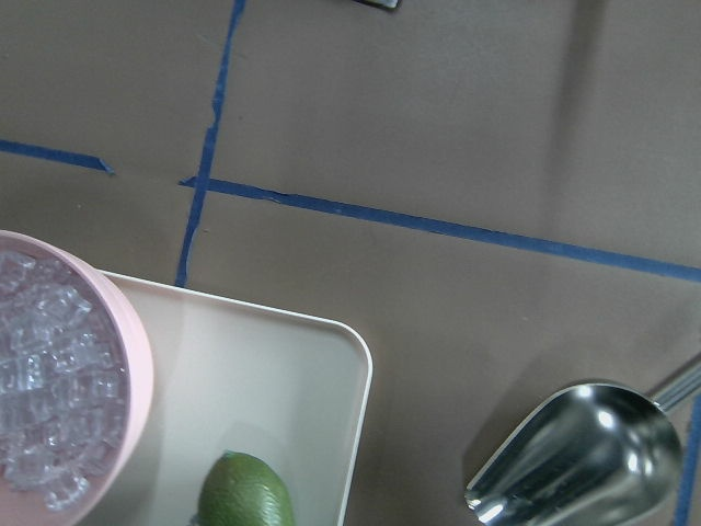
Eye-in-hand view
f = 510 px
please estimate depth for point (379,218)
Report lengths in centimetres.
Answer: 40.0 centimeters
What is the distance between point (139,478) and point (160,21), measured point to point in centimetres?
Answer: 37.5 centimeters
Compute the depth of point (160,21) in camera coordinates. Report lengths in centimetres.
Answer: 42.4 centimeters
